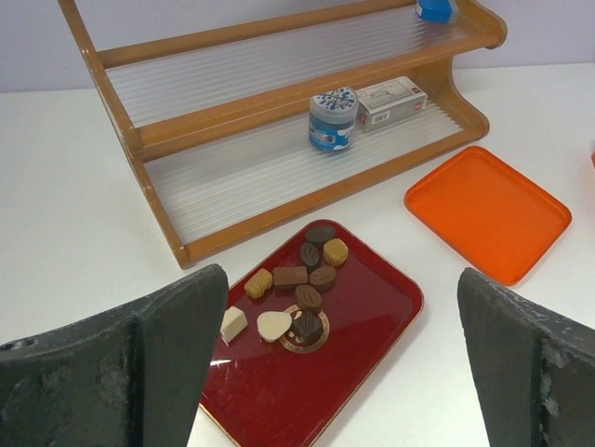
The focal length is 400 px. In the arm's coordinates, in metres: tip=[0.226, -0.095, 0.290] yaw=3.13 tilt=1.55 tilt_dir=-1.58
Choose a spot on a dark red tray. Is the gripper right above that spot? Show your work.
Dark red tray: pixel (277, 393)
Going straight down, the gripper lands at: (305, 430)
Offset right in the picture ≈ -0.029 m
Offset up in the picture ≈ 0.032 m
Picture right, in the arm's axes = (cos(yaw), sin(yaw)) = (cos(3.13), sin(3.13)) = (-1.000, 0.012)
Picture up, in the arm's axes = (-sin(yaw), cos(yaw)) = (-0.012, -1.000)
Move = offset right × picture right + offset up × picture up = -0.029 × (-1.000, 0.012) + 0.032 × (-0.012, -1.000) = (0.029, -0.032) m
Target = tip + move = (0.226, -0.095) + (0.029, -0.032) = (0.255, -0.127) m
Distance to move = √(0.029² + (-0.032)²) = 0.043 m
Lined up (within 0.02 m)? 0.043 ≥ 0.02, so no
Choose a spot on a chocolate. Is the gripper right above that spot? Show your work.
Chocolate: pixel (307, 295)
Going straight down, the gripper lands at: (305, 430)
Offset right in the picture ≈ -0.011 m
Offset up in the picture ≈ 0.130 m
Picture right, in the arm's axes = (cos(yaw), sin(yaw)) = (cos(3.13), sin(3.13)) = (-1.000, 0.012)
Picture up, in the arm's axes = (-sin(yaw), cos(yaw)) = (-0.012, -1.000)
Move = offset right × picture right + offset up × picture up = -0.011 × (-1.000, 0.012) + 0.130 × (-0.012, -1.000) = (0.009, -0.130) m
Target = tip + move = (0.226, -0.095) + (0.009, -0.130) = (0.235, -0.225) m
Distance to move = √(0.009² + (-0.130)²) = 0.130 m
Lined up (within 0.02 m)? 0.130 ≥ 0.02, so no
